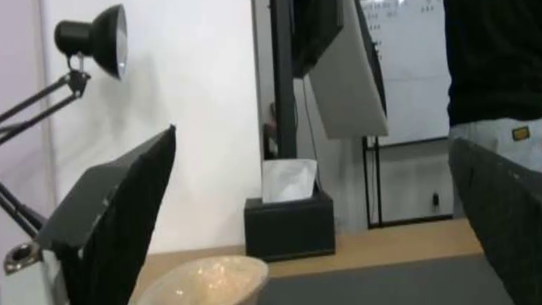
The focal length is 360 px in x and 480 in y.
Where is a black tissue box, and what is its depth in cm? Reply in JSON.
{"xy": [283, 230], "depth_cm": 78.5}
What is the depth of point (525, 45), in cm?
118.8
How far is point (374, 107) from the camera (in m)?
1.953
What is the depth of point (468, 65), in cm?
128.8
